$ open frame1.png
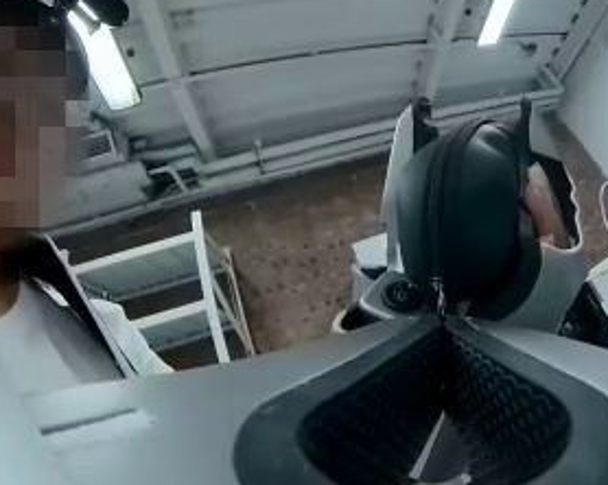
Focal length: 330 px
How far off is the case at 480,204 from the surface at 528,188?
0.1 feet.
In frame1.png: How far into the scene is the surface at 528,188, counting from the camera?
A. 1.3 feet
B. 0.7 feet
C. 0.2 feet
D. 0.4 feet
D
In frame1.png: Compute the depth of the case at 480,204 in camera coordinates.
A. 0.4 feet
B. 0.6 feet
A
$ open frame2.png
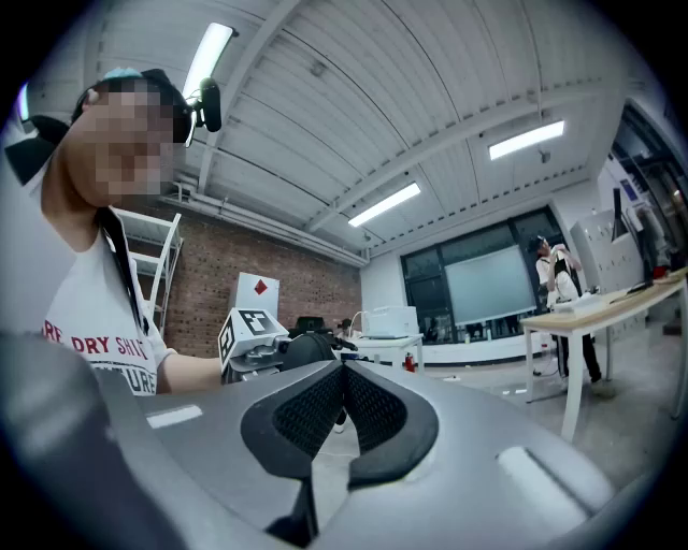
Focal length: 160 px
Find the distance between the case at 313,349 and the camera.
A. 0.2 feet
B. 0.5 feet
B
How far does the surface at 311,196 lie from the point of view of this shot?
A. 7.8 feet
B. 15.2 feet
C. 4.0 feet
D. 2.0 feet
A
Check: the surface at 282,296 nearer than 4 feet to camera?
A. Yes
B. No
B
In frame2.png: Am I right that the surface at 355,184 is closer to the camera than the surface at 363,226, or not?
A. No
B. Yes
B
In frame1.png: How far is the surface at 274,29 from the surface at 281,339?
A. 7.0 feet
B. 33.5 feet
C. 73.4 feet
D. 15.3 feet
A
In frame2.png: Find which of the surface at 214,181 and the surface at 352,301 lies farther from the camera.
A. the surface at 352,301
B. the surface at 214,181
A
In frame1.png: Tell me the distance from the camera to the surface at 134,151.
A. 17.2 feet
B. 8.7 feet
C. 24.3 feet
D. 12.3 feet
B
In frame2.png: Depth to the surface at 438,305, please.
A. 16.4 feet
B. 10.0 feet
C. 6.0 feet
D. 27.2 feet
B
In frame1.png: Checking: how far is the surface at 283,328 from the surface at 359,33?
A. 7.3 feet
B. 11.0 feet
A
